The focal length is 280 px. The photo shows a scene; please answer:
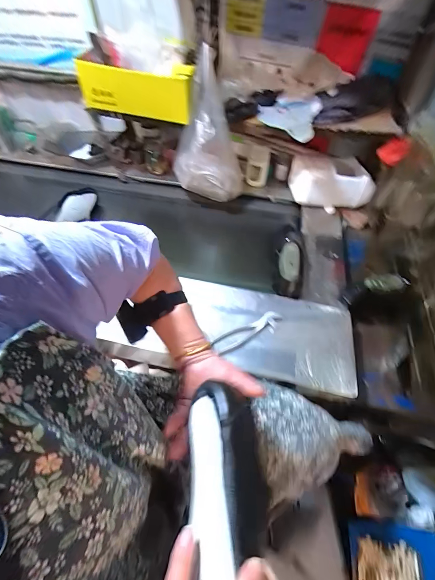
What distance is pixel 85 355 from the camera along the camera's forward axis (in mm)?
257

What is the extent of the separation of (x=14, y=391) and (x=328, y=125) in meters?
0.966

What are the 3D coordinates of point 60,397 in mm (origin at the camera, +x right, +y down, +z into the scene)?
(-122, 84, 221)

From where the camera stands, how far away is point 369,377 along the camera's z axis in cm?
71.7

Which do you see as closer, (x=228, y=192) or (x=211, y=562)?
(x=211, y=562)

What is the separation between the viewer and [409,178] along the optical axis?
869mm

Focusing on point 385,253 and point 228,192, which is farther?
point 228,192

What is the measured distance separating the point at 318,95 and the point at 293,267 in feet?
1.944

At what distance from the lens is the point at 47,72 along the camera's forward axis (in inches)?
42.75

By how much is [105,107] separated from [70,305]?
87.6cm

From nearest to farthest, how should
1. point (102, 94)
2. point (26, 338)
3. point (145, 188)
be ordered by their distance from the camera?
1. point (26, 338)
2. point (102, 94)
3. point (145, 188)

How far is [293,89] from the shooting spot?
1.029m

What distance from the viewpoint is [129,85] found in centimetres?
75.9

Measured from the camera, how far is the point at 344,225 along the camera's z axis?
1.073 metres

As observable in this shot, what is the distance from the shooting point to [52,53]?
1.025 meters

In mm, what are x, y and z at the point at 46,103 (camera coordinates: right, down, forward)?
(-722, -788, 1198)

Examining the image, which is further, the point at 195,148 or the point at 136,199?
the point at 136,199

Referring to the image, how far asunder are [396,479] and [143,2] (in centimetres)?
155.2

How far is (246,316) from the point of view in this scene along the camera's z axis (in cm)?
67.9

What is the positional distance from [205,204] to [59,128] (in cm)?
77.7

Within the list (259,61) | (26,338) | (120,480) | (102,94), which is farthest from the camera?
(259,61)

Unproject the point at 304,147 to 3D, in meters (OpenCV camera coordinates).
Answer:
(0.323, -0.529, 1.049)

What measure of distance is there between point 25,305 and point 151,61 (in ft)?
3.297
